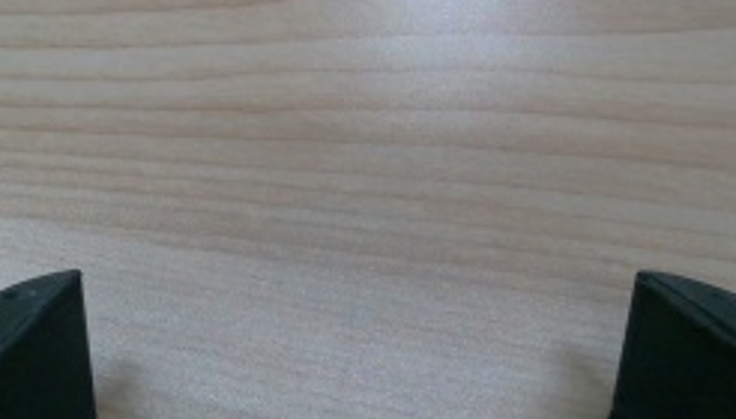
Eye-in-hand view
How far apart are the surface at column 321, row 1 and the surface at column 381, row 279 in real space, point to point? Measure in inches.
2.8 inches
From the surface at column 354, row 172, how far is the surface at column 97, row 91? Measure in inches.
2.2 inches
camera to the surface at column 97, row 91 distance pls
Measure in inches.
5.2 inches
